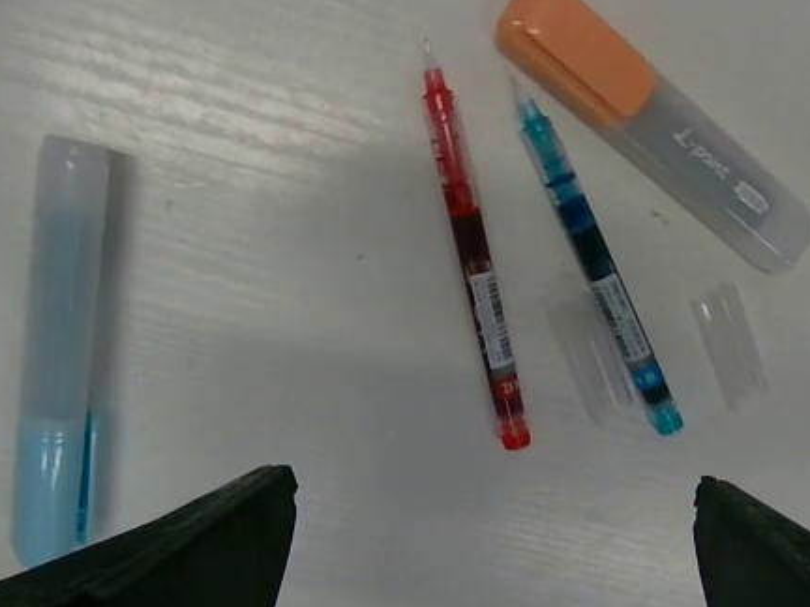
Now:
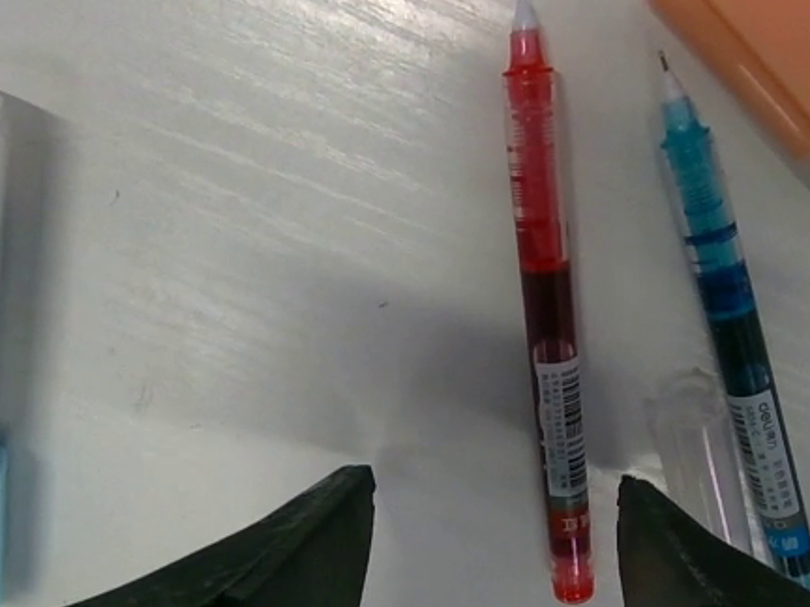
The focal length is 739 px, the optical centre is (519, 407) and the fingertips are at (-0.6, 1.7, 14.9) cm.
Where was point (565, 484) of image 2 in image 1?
[500, 358]
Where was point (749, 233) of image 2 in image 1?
[583, 178]
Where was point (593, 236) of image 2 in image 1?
[490, 197]
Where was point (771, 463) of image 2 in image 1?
[626, 322]
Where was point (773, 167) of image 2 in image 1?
[588, 137]
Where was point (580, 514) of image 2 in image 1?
[513, 379]
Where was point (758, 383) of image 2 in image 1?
[607, 269]
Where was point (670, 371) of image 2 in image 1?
[552, 275]
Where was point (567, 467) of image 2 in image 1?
[499, 345]
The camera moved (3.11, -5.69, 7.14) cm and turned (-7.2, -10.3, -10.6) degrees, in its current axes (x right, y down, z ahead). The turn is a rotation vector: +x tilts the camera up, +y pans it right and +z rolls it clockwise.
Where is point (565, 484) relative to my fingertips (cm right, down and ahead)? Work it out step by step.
Same point in image 1: (500, 358)
Lens distortion: small
Corrected for the turn = (500, 358) rotated by (7.2, 10.3, 10.6) degrees = (652, 272)
Parallax in y = 272 - 484 = -212 px
Pixels from centre = 272 - 407 = -135 px
Depth = (focal length × move down - pixels from centre × move ahead) / parallax = (739 × (-5.69) - (-135) × 7.14) / (-212) = (-4204.91 - (-963.9)) / (-212) = -3241.01 / (-212) = 15.3 cm
Right of the camera = (x - centre x) × depth / focal length = (565 - 519) × 15.3 / 739 = 1.0 cm
Down from the camera = (y - centre y) × depth / focal length = (484 - 407) × 15.3 / 739 = 1.6 cm
Offset = (right, down, depth) - fingertips = (1.0, 1.6, 15.3) - (-0.6, 1.7, 14.9) = (1.6, -0.1, 0.4) cm
Between the fingers? yes
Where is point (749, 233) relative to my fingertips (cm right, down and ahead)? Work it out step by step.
Same point in image 1: (583, 178)
Lens distortion: small
Corrected for the turn = (583, 178) rotated by (7.2, 10.3, 10.6) degrees = (781, 91)
Parallax in y = 91 - 233 = -142 px
Pixels from centre = 91 - 407 = -316 px
Depth = (focal length × move down - pixels from centre × move ahead) / parallax = (739 × (-5.69) - (-316) × 7.14) / (-142) = (-4204.91 - (-2256.24)) / (-142) = -1948.67 / (-142) = 13.7 cm
Right of the camera = (x - centre x) × depth / focal length = (749 - 519) × 13.7 / 739 = 4.3 cm
Down from the camera = (y - centre y) × depth / focal length = (233 - 407) × 13.7 / 739 = -3.2 cm
Offset = (right, down, depth) - fingertips = (4.3, -3.2, 13.7) - (-0.6, 1.7, 14.9) = (4.9, -4.9, -1.2) cm
Between the fingers? no
